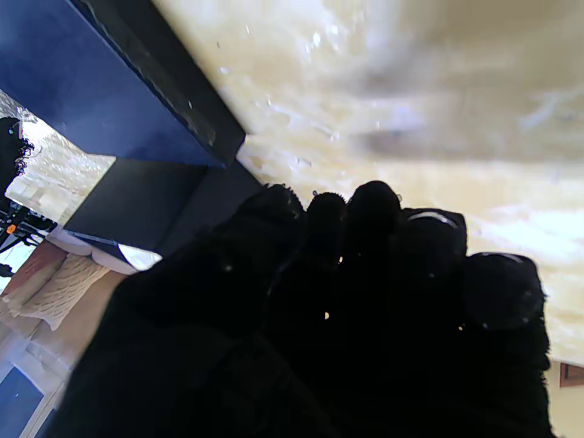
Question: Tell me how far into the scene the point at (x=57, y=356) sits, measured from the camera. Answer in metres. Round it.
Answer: 0.75 m.

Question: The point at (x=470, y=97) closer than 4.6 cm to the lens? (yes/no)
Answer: No.

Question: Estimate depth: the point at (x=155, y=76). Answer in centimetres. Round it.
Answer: 14 cm.

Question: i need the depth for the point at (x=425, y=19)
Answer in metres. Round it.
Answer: 0.10 m.

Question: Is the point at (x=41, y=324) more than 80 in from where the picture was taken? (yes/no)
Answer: No.

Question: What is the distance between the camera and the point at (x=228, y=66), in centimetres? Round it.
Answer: 15 cm.

